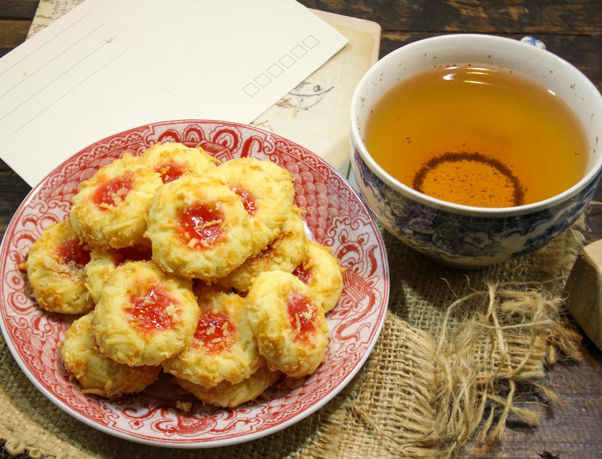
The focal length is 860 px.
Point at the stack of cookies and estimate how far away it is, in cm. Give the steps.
Pixel: (186, 278)
Endpoints: (27, 258), (338, 295)
Apparent size = sqrt((338 - 27)^2 + (295 - 258)^2) = 313 px
Real size ≈ 12.3 cm
Distance = focal length * real size / apparent size = 860 * 12.3 / 313 = 33.8 cm
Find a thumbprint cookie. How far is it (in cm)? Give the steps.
Pixel: (144, 314)
Endpoints: (102, 351), (189, 279)
Apparent size = sqrt((189 - 102)^2 + (351 - 279)^2) = 113 px
Real size ≈ 4.2 cm
Distance = focal length * real size / apparent size = 860 * 4.2 / 113 = 32.0 cm
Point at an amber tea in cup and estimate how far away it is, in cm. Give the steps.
Pixel: (477, 136)
Endpoints: (368, 120), (587, 152)
Apparent size = sqrt((587 - 368)^2 + (152 - 120)^2) = 221 px
Real size ≈ 10.0 cm
Distance = focal length * real size / apparent size = 860 * 10.0 / 221 = 38.9 cm
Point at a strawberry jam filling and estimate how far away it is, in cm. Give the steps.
Pixel: (301, 315)
Endpoints: (296, 290), (306, 341)
Apparent size = sqrt((306 - 296)^2 + (341 - 290)^2) = 52 px
Real size ≈ 2.0 cm
Distance = focal length * real size / apparent size = 860 * 2.0 / 52 = 33.1 cm
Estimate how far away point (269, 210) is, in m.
0.35
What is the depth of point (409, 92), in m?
0.40
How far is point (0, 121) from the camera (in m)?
0.45
